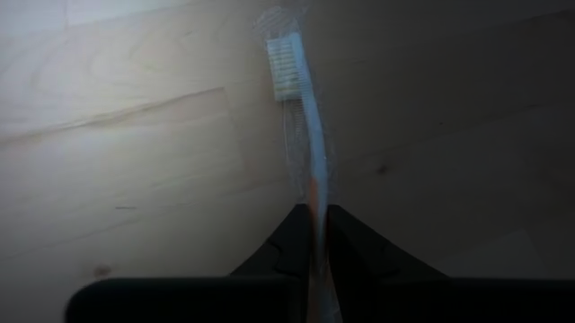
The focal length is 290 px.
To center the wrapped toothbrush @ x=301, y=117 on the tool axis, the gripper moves 1 cm left and 4 cm up.
